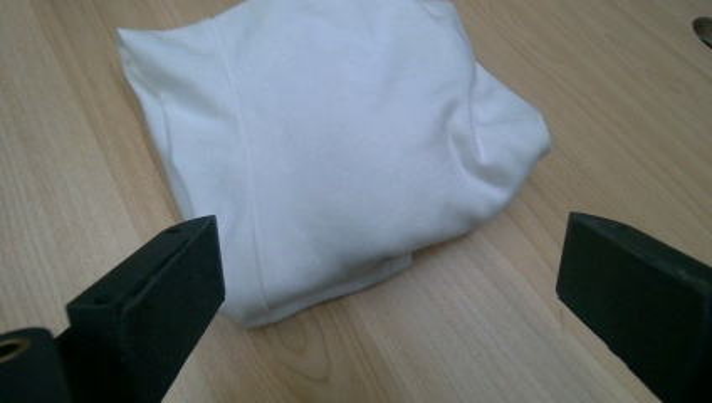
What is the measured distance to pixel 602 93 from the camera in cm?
24.2

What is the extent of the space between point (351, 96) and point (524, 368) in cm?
13.5

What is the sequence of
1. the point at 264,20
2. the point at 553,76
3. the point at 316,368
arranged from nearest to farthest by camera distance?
the point at 316,368
the point at 264,20
the point at 553,76

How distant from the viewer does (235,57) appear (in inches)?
6.50

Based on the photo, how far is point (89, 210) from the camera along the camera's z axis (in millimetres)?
152

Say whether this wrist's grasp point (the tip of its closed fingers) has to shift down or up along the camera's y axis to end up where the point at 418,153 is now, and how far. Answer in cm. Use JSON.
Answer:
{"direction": "up", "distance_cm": 2.7}

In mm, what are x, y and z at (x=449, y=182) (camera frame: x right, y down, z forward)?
(38, -8, 146)

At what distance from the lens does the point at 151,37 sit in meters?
0.169

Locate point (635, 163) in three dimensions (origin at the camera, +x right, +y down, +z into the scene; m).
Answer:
(0.169, -0.023, 0.217)

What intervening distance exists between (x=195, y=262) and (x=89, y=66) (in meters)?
0.171

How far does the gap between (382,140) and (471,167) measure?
4.0 centimetres

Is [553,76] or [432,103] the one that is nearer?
[432,103]

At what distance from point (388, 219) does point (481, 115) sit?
2.64 inches

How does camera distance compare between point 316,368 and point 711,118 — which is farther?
point 711,118

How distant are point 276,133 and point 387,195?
0.170ft

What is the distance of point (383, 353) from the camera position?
5.74 inches

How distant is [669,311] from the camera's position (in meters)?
0.064

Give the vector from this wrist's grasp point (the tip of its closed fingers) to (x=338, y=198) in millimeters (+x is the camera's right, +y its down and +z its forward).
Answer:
(-15, -10, 23)

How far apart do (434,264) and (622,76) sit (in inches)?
8.27

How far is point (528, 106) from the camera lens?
169mm

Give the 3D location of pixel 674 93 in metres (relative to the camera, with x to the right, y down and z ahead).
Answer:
(0.225, -0.077, 0.255)

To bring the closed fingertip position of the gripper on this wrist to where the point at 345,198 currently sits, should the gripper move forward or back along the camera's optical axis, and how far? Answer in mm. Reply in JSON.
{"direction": "forward", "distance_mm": 23}

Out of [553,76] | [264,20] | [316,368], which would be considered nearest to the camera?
[316,368]

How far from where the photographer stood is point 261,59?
0.162 m

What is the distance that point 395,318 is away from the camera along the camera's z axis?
0.502 ft

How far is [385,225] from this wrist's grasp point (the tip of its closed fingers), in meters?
0.022
